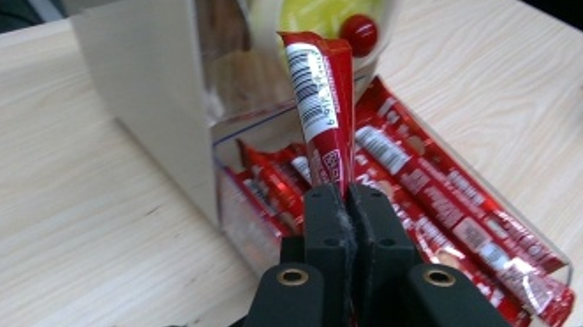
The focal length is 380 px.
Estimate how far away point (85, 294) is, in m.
0.216
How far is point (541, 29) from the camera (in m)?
0.500
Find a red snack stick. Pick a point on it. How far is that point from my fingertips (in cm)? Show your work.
Where the fingertips would meet: pixel (341, 215), depth ≈ 11.4 cm
Red snack stick: pixel (545, 296), depth ≈ 18.3 cm
Ahead = object depth − fingertip depth = 18.3 − 11.4 = 6.9 cm
Right of the fingertips ≈ 10.4 cm
Down from the fingertips ≈ 4.4 cm
Distance = √(ahead² + right² + down²) = √(6.9² + 10.4² + 4.4²) = 13.2 cm
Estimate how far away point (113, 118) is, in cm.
30.1
